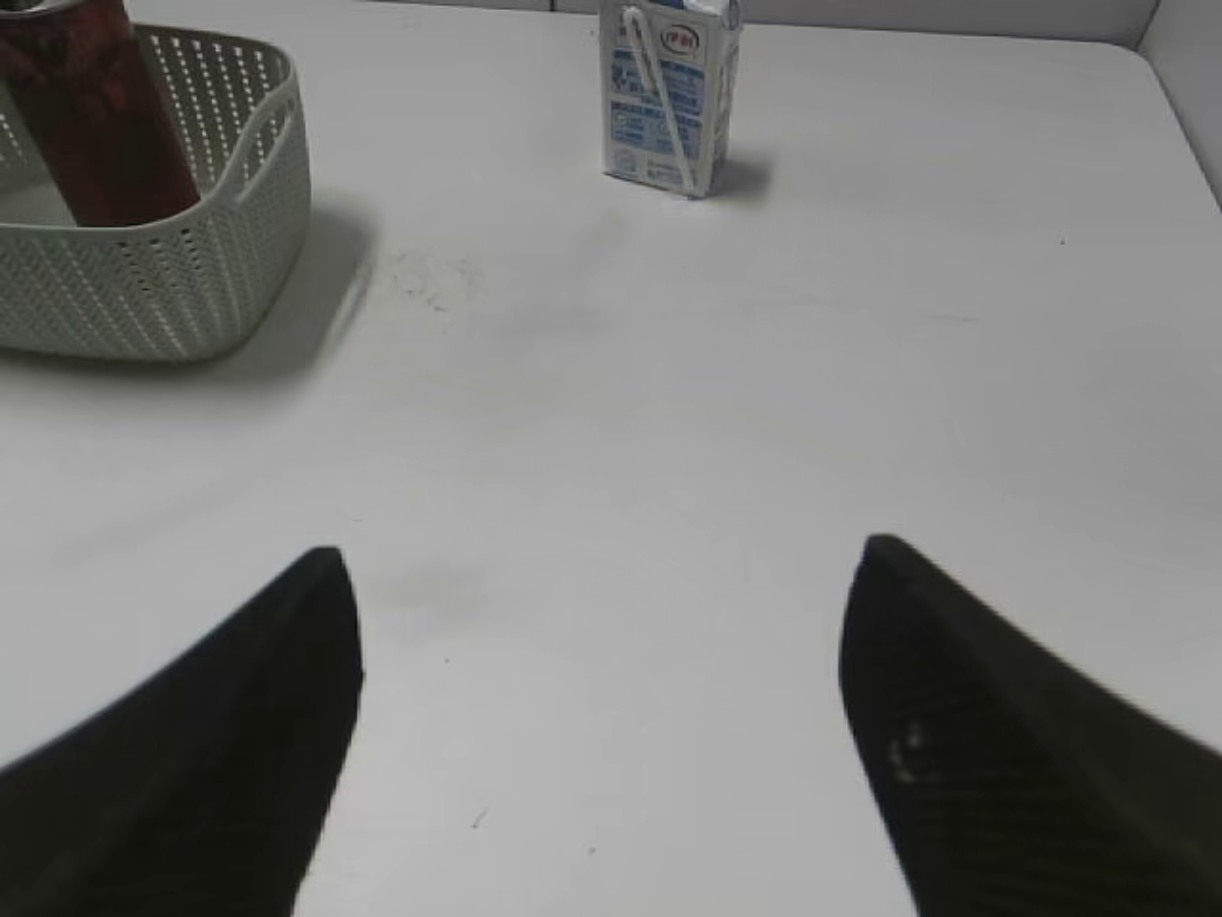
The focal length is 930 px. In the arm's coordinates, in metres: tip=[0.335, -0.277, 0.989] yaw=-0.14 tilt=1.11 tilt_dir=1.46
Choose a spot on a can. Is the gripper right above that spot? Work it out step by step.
Can: pixel (105, 115)
Spot straight below the gripper: below the picture
Offset right in the picture ≈ -0.198 m
Offset up in the picture ≈ 0.276 m
Picture right, in the arm's axes = (cos(yaw), sin(yaw)) = (cos(-0.14), sin(-0.14)) = (0.990, -0.140)
Picture up, in the arm's axes = (-sin(yaw), cos(yaw)) = (0.140, 0.990)
Move = offset right * picture right + offset up * picture up = -0.198 * (0.990, -0.140) + 0.276 * (0.140, 0.990) = (-0.157, 0.301) m
Target = tip + move = (0.335, -0.277) + (-0.157, 0.301) = (0.178, 0.024) m
Distance to move = sqrt((-0.157)^2 + 0.301^2) = 0.339 m
Lined up (within 0.02 m)? 0.339 >= 0.02, so no
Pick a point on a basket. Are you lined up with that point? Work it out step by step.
Basket: pixel (174, 268)
Spot straight below the gripper: below the picture
Offset right in the picture ≈ -0.171 m
Offset up in the picture ≈ 0.224 m
Picture right, in the arm's axes = (cos(yaw), sin(yaw)) = (cos(-0.14), sin(-0.14)) = (0.990, -0.140)
Picture up, in the arm's axes = (-sin(yaw), cos(yaw)) = (0.140, 0.990)
Move = offset right * picture right + offset up * picture up = -0.171 * (0.990, -0.140) + 0.224 * (0.140, 0.990) = (-0.138, 0.246) m
Target = tip + move = (0.335, -0.277) + (-0.138, 0.246) = (0.197, -0.031) m
Distance to move = sqrt((-0.138)^2 + 0.246^2) = 0.282 m
Lined up (within 0.02 m)? 0.282 >= 0.02, so no
